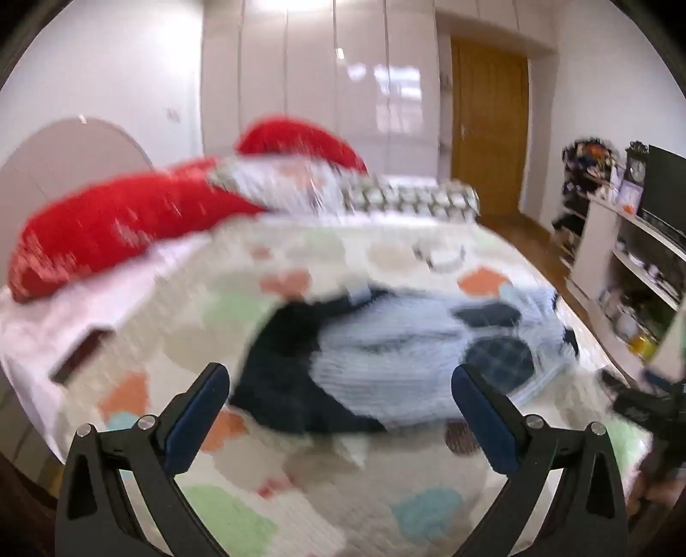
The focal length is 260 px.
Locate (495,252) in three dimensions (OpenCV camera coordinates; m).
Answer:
(0.361, -0.082, 0.535)

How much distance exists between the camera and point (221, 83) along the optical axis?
5.386ft

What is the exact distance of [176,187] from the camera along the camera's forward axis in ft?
2.005

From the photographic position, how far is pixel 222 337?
0.334 meters

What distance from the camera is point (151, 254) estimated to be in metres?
0.607

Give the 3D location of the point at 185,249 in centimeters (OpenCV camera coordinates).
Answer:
(-39.9, -10.0, 59.0)

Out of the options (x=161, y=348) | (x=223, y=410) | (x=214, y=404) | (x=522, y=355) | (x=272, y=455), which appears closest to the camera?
(x=214, y=404)

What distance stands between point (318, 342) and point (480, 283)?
31.0cm

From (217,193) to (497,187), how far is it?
9.629 ft

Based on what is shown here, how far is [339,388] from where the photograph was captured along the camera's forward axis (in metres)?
0.236

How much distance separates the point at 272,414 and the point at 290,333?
106 mm

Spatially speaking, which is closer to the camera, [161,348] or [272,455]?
[272,455]

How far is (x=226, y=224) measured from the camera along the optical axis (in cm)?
68.4

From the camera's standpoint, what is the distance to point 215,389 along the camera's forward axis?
0.093 m

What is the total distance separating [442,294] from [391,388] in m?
0.227

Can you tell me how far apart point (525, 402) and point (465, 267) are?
1.002ft

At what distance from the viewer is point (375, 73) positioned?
157.7cm

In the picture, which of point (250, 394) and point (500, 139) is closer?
point (250, 394)

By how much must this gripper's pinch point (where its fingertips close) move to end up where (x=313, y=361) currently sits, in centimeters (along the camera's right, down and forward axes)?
(-2.6, 3.8, 12.2)

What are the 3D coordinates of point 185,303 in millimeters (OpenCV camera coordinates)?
(-268, 27, 400)

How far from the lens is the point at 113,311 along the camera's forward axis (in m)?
0.386

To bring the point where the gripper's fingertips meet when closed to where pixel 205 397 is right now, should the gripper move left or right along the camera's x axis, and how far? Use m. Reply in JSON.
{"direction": "left", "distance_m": 0.051}

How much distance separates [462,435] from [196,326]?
0.375 metres

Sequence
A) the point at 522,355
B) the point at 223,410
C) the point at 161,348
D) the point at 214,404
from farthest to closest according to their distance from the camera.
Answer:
the point at 161,348 → the point at 522,355 → the point at 223,410 → the point at 214,404

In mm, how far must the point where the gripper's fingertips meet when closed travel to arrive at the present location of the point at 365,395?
122

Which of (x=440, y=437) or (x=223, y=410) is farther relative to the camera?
(x=223, y=410)

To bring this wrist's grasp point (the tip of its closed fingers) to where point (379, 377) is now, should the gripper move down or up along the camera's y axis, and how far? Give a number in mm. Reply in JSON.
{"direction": "down", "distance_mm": 52}
